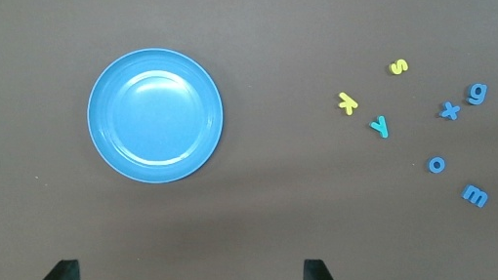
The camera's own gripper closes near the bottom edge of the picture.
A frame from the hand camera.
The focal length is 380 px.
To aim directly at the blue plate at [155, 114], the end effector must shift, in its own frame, up.
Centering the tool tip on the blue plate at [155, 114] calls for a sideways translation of 3.2 in to the left.
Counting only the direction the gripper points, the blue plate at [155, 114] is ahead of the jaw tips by 16.1 in.
